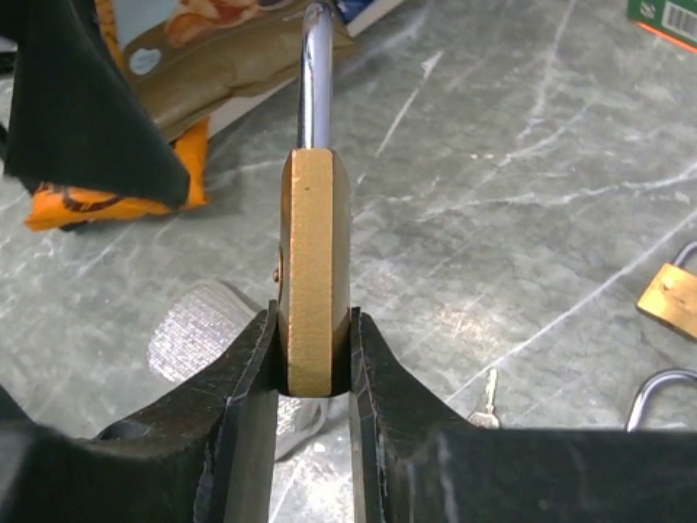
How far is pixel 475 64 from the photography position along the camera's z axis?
0.43m

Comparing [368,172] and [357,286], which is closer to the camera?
[357,286]

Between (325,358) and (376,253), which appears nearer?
(325,358)

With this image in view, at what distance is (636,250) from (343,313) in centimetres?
28.8

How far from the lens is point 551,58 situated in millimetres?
409

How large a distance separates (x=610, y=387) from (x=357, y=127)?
25.7cm

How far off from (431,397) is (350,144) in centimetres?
37.7

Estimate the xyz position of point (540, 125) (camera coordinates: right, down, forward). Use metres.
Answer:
(0.133, -0.094, 0.395)

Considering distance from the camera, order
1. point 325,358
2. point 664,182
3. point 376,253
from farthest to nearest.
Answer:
point 376,253, point 664,182, point 325,358

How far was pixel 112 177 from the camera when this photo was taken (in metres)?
0.20

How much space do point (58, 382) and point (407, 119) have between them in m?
0.36

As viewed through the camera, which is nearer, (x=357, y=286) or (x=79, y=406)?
(x=357, y=286)

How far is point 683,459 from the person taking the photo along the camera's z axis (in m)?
0.03

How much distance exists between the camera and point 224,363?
4.09 inches

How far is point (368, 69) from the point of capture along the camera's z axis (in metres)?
0.46

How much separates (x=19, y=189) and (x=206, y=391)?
1.928ft

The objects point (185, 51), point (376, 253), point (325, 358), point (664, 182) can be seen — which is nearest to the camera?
point (325, 358)

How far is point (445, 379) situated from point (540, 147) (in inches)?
6.69

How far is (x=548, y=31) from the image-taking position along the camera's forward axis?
416 millimetres

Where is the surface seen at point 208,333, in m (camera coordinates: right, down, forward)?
(-0.103, 0.053, 0.419)

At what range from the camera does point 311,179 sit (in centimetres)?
11.9

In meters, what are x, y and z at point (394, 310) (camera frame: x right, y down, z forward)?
(0.031, 0.033, 0.392)

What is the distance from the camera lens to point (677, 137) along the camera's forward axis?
360 mm
